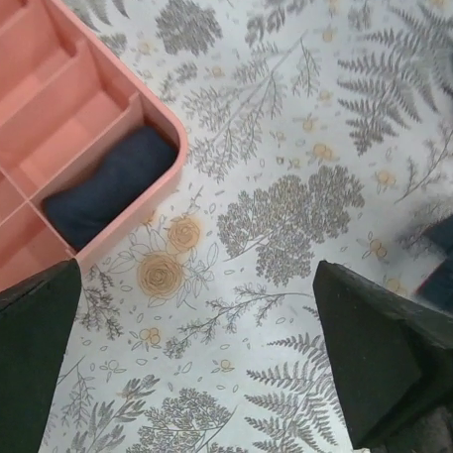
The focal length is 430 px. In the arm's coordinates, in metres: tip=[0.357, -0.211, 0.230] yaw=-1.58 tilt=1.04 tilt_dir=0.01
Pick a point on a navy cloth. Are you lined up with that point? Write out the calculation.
Navy cloth: pixel (80, 209)
Spot straight below the gripper: (206, 284)
Error right in the image: about -0.091 m
Error up in the image: about 0.053 m
Image right, in the arm's axes = (cos(yaw), sin(yaw)) = (cos(-1.58), sin(-1.58)) = (-0.009, -1.000)
Image up, in the arm's axes = (-sin(yaw), cos(yaw)) = (1.000, -0.009)
Move = error right * image right + error up * image up = -0.091 * (-0.009, -1.000) + 0.053 * (1.000, -0.009) = (0.054, 0.091) m
Target = tip + move = (0.357, -0.211) + (0.054, 0.091) = (0.411, -0.120) m
Length of the move = sqrt(0.054^2 + 0.091^2) = 0.106 m
Lined up (within 0.02 m)? 0.106 >= 0.02, so no
